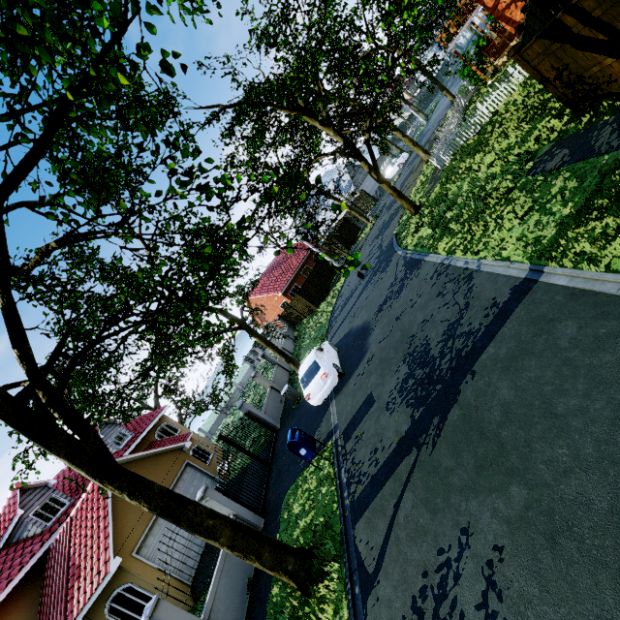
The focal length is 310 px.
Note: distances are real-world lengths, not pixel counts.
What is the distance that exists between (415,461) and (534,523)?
259 centimetres

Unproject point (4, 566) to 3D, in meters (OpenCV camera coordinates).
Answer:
(-13.86, 11.62, 14.06)

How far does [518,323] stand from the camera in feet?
20.1

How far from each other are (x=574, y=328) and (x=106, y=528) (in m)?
15.7

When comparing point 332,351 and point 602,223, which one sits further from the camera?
point 332,351

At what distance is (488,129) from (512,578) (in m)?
17.2

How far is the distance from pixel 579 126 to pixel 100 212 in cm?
1163

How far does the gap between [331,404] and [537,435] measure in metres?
8.42

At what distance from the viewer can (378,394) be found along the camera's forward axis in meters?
9.38

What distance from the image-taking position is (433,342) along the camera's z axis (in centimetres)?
842

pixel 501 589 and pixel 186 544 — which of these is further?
pixel 186 544

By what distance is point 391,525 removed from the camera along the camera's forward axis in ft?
19.2

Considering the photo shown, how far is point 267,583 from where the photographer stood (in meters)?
8.21

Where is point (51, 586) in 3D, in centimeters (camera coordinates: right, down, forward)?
(-1087, 1164, 1305)

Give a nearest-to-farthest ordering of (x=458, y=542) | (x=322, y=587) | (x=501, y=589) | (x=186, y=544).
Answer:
(x=501, y=589) → (x=458, y=542) → (x=322, y=587) → (x=186, y=544)

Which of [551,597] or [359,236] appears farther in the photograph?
[359,236]

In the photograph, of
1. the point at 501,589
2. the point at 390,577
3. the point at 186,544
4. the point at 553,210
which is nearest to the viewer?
the point at 501,589

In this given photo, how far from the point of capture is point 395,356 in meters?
9.89

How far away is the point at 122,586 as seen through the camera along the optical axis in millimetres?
11297

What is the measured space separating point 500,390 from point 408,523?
2890mm

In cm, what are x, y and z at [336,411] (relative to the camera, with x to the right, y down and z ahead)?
(99, 375, 1149)

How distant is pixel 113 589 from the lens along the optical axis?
11391 millimetres

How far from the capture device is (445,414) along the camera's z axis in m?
6.38
